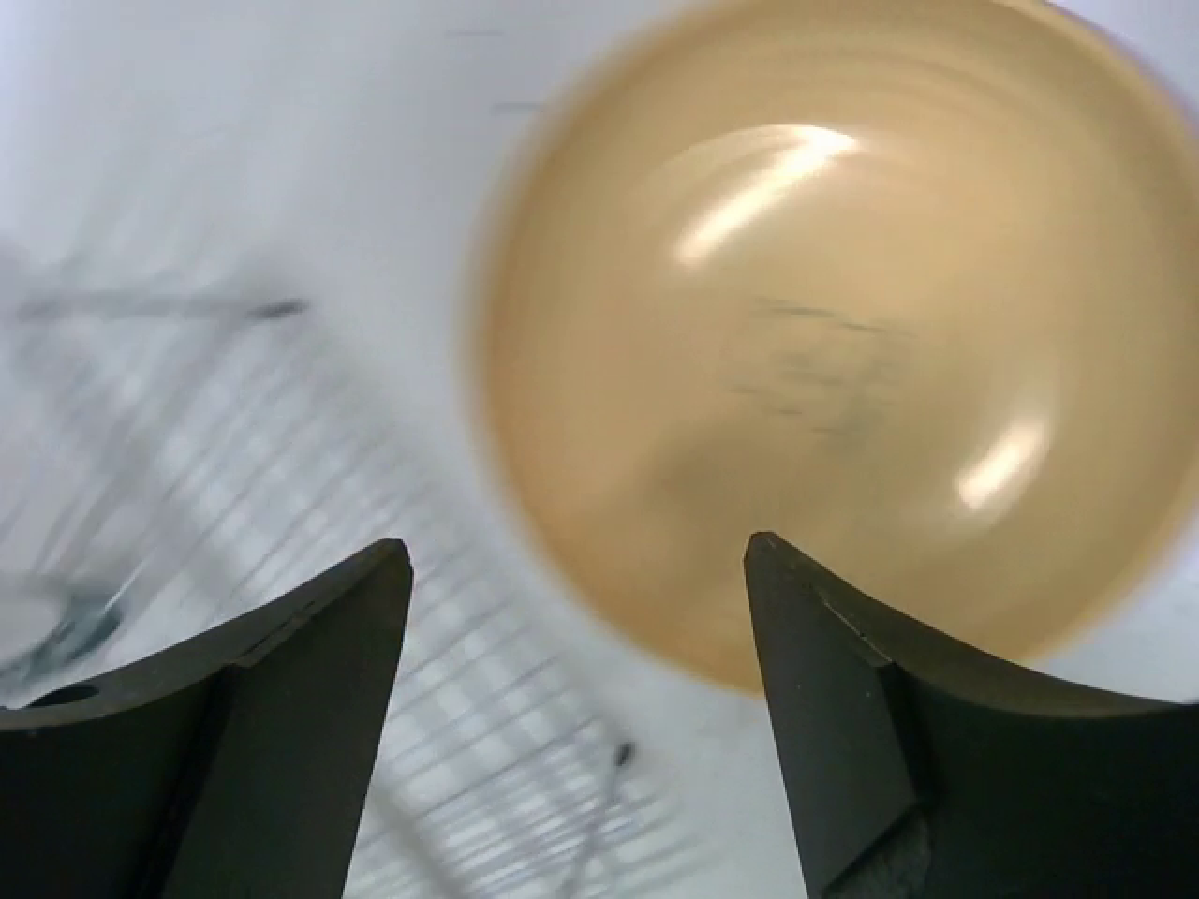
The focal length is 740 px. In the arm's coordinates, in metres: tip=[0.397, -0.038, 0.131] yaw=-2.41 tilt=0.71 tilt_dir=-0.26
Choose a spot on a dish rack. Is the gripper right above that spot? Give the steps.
Dish rack: at (197, 454)
Spot straight below the gripper: (716, 435)
Offset right in the picture ≈ -0.258 m
Offset up in the picture ≈ -0.039 m
Picture right, in the arm's axes = (cos(yaw), sin(yaw)) = (cos(-2.41), sin(-2.41)) = (-0.744, -0.668)
Picture up, in the arm's axes = (-sin(yaw), cos(yaw)) = (0.668, -0.744)
Move = offset right * picture right + offset up * picture up = -0.258 * (-0.744, -0.668) + (-0.039) * (0.668, -0.744) = (0.166, 0.201) m
Goal = tip + move = (0.397, -0.038) + (0.166, 0.201) = (0.563, 0.163) m
Length of the move = sqrt(0.166^2 + 0.201^2) = 0.261 m
Lined up (within 0.02 m)? 0.261 >= 0.02, so no
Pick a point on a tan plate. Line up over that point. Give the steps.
Tan plate: at (843, 276)
Spot straight below the gripper: (716, 435)
Offset right in the picture ≈ 0.034 m
Offset up in the picture ≈ 0.049 m
Picture right, in the arm's axes = (cos(yaw), sin(yaw)) = (cos(-2.41), sin(-2.41)) = (-0.744, -0.668)
Picture up, in the arm's axes = (-sin(yaw), cos(yaw)) = (0.668, -0.744)
Move = offset right * picture right + offset up * picture up = 0.034 * (-0.744, -0.668) + 0.049 * (0.668, -0.744) = (0.007, -0.059) m
Goal = tip + move = (0.397, -0.038) + (0.007, -0.059) = (0.404, -0.097) m
Length of the move = sqrt(0.007^2 + (-0.059)^2) = 0.059 m
Lined up before moving (within 0.02 m)? 0.059 >= 0.02, so no
